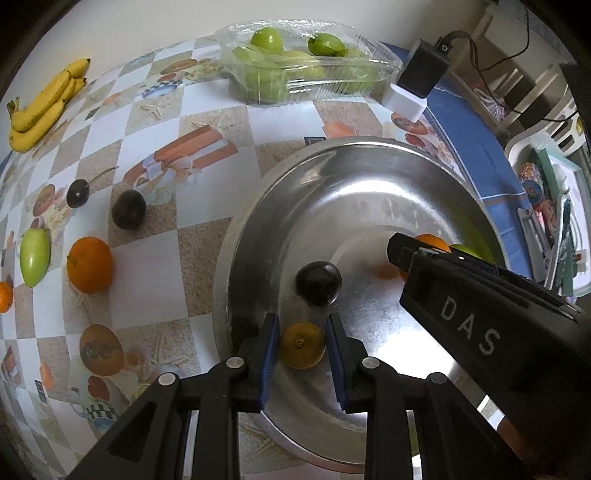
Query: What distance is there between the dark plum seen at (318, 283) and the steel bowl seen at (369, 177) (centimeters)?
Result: About 9.5cm.
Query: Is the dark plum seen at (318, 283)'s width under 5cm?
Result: yes
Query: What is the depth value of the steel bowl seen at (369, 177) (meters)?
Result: Maybe 0.162m.
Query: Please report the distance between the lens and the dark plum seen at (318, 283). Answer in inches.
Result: Looks like 5.0in.
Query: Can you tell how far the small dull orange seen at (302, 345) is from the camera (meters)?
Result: 0.112m or so.
